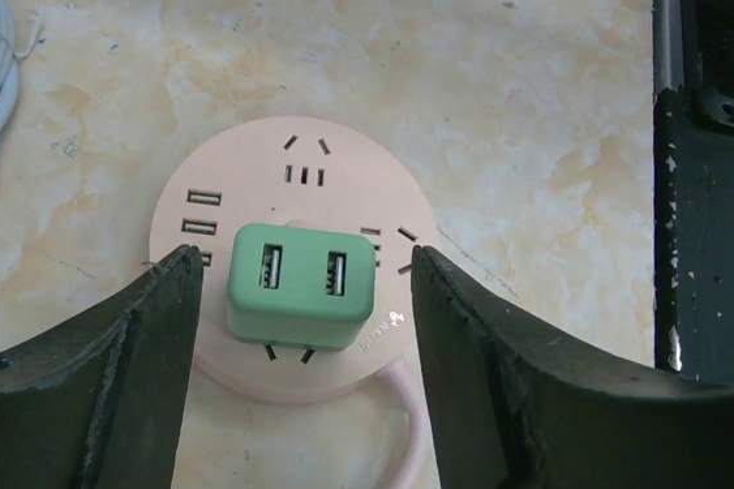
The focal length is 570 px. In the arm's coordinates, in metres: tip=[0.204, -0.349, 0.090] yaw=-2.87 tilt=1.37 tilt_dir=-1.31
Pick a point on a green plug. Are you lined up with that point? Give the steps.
Green plug: at (301, 270)
Where the gripper would land if it went straight down: (303, 266)
Gap right in the picture ~ 0.000 m
Gap up in the picture ~ -0.001 m
Picture right, in the arm's axes = (cos(yaw), sin(yaw)) = (cos(-2.87), sin(-2.87)) = (-0.963, -0.268)
Picture up, in the arm's axes = (-sin(yaw), cos(yaw)) = (0.268, -0.963)
Move = gap right * picture right + gap up * picture up = 0.000 * (-0.963, -0.268) + (-0.001) * (0.268, -0.963) = (0.000, 0.001) m
New position = tip + move = (0.204, -0.349) + (0.000, 0.001) = (0.204, -0.348) m
Distance to move = sqrt(0.000**2 + 0.001**2) = 0.001 m
Lined up (within 0.02 m)? 0.001 < 0.02, so yes
